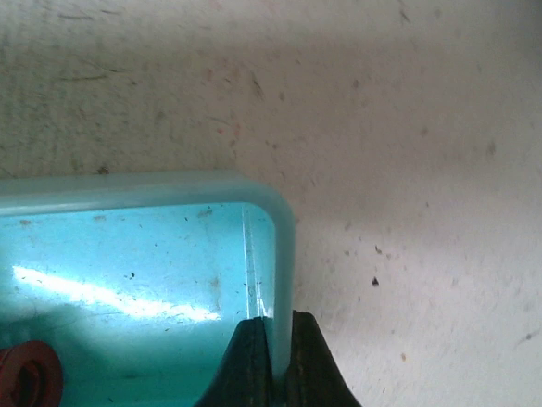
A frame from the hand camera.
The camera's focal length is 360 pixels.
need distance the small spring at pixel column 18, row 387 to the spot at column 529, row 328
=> 0.202 m
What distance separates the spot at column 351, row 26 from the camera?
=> 0.119 m
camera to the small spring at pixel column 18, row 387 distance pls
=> 0.123 m
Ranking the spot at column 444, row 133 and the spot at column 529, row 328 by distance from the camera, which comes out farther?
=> the spot at column 529, row 328
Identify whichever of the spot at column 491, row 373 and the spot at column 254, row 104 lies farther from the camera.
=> the spot at column 491, row 373
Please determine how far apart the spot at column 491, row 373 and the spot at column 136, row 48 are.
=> 0.192 m
